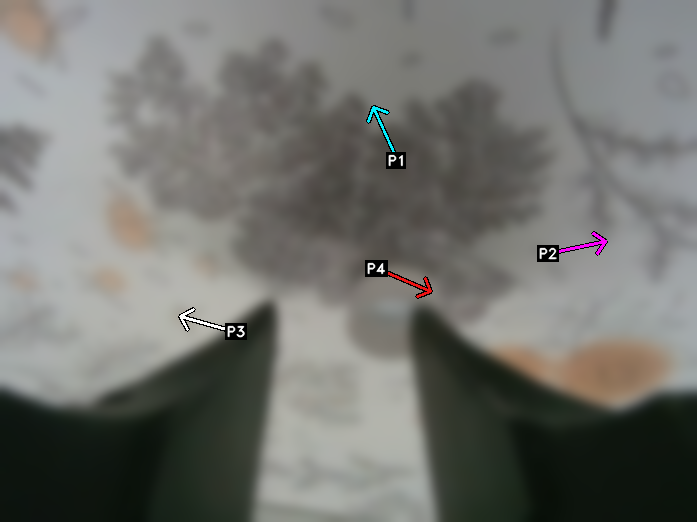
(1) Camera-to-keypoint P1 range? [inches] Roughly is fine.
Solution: 5 in
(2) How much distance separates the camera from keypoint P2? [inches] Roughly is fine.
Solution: 5 in
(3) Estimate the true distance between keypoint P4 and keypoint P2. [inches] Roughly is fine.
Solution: 2 in
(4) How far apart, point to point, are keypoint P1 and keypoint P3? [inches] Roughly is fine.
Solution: 4 in
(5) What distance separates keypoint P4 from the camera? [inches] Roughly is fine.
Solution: 6 in
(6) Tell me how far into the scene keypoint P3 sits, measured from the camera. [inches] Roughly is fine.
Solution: 6 in
